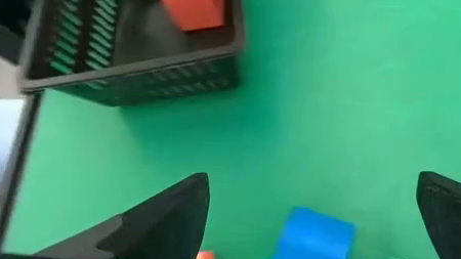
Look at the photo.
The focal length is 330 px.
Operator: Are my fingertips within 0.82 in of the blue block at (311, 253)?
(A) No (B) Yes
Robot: A
